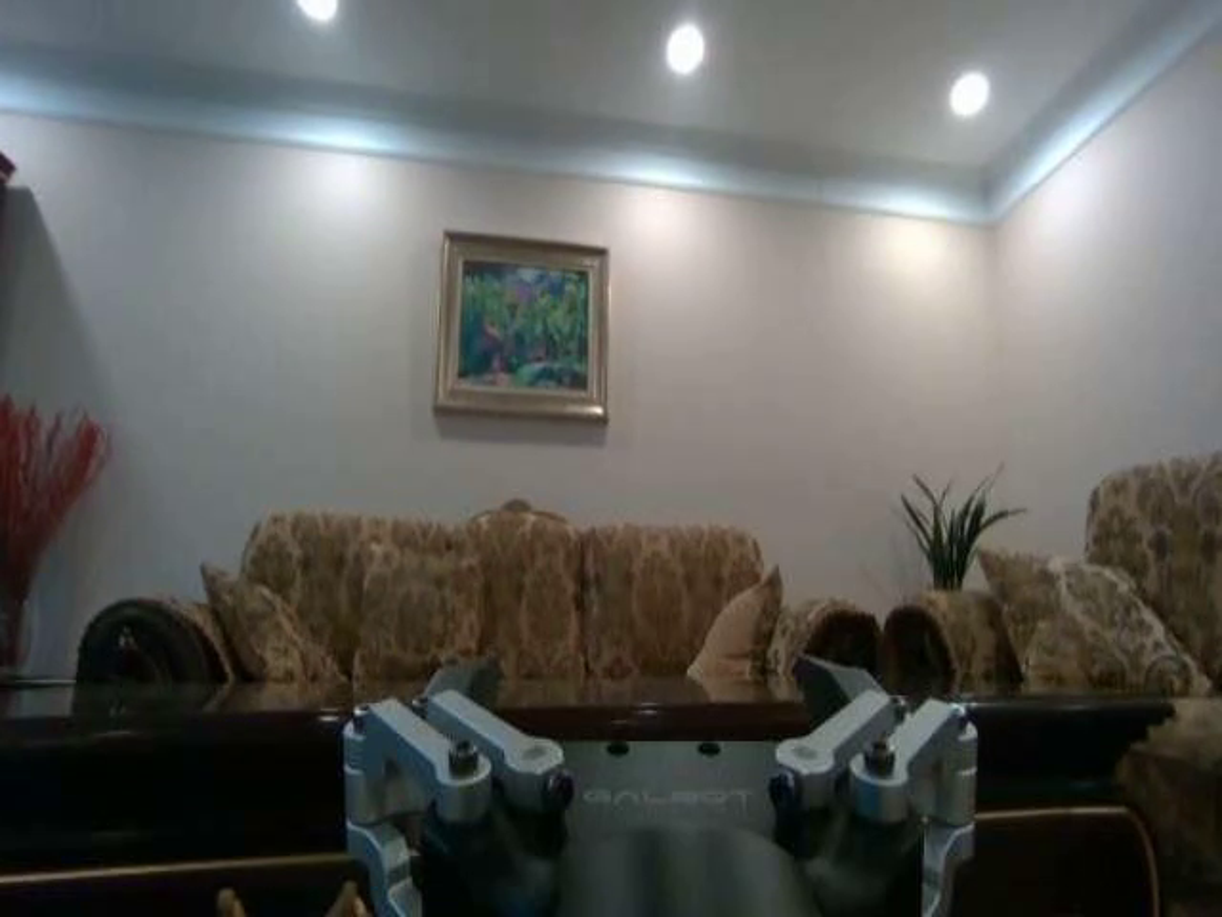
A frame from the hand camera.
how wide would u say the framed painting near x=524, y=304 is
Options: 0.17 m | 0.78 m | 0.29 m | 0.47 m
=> 0.78 m
